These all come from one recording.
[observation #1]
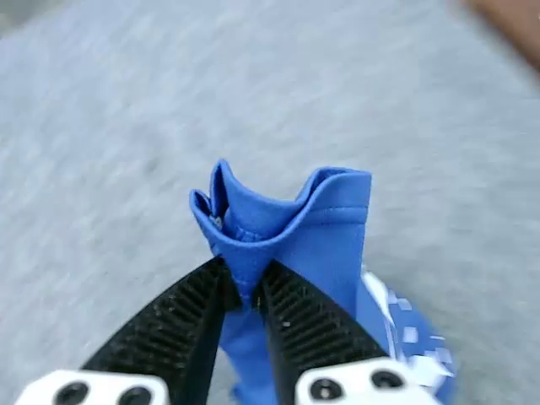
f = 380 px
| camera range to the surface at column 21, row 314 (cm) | 29.5 |
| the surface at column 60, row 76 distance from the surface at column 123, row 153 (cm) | 9.2 |
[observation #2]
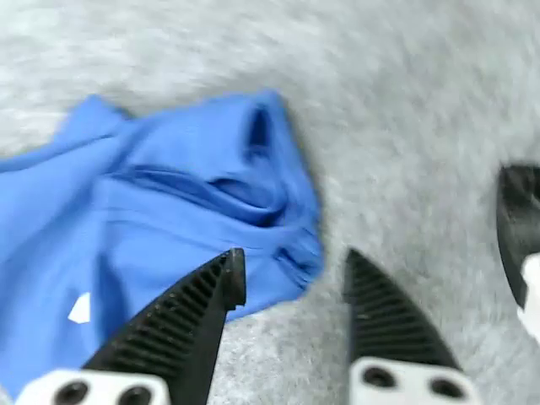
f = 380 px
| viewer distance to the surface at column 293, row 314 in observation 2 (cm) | 22.1 |
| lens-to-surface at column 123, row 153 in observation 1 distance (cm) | 32.3 |
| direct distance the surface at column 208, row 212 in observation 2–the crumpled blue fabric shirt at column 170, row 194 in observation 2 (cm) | 2.2 |
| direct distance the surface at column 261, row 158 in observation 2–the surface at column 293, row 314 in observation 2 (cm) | 9.2 |
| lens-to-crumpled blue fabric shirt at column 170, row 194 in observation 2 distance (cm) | 20.2 |
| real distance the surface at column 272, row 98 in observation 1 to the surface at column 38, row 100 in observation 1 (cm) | 20.1 |
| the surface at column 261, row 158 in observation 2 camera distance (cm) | 20.0 |
